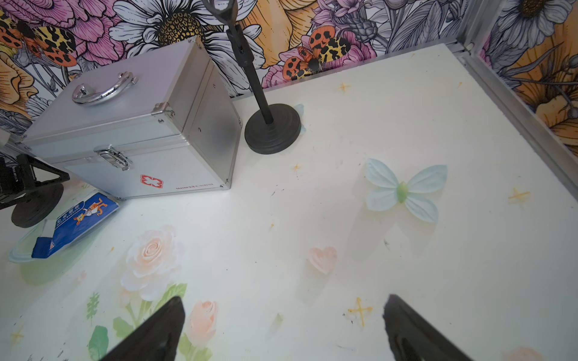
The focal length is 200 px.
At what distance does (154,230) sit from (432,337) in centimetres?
40.1

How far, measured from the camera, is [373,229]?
0.27 metres

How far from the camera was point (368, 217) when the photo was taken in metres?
0.28

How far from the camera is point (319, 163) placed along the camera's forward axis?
1.109ft

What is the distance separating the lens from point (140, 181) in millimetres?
347

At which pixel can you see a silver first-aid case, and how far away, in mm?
(130, 131), 253 mm

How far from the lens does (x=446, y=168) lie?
280 mm

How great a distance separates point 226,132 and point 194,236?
174mm

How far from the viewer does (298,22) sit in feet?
1.29

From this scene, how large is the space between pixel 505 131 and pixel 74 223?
71.2cm

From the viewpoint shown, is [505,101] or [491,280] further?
[505,101]

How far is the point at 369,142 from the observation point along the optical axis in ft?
1.09

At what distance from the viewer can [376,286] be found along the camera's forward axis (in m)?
0.23

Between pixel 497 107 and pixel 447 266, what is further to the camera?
pixel 497 107

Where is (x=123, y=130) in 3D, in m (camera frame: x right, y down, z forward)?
(-0.200, -0.068, 0.253)

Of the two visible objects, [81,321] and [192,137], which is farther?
[81,321]

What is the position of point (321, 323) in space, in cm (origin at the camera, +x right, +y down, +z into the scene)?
(4.3, 14.4, 23.1)

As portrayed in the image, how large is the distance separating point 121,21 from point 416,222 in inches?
23.37
